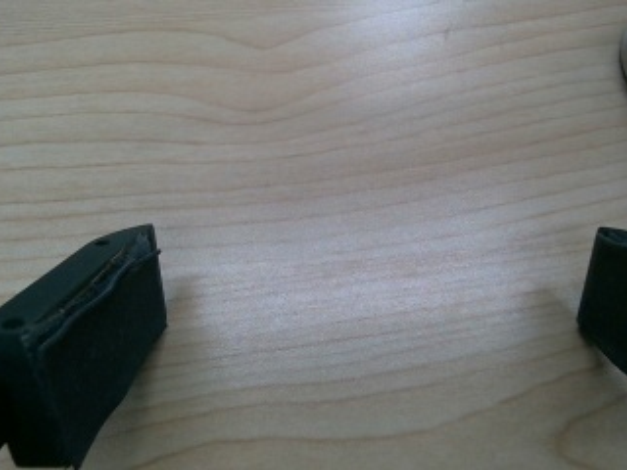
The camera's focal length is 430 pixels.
Operator: I want the depth gap: how far behind the point at (541, 335) is the point at (249, 94)?
1) 3.1 centimetres
2) 7.7 centimetres
3) 2.0 centimetres
4) 4.9 centimetres
Robot: 1
Operator: What distance is there between the point at (261, 98) and the point at (249, 94)?
Robot: 0.4 centimetres
Operator: What is the distance between the point at (590, 57) and the point at (95, 96), measured point to point?
1) 15.1 centimetres
2) 22.8 centimetres
3) 9.9 centimetres
Robot: 1
Operator: How far would I have to move to get from the point at (561, 378) to the point at (541, 335) in a straight line?
Robot: 1.0 centimetres
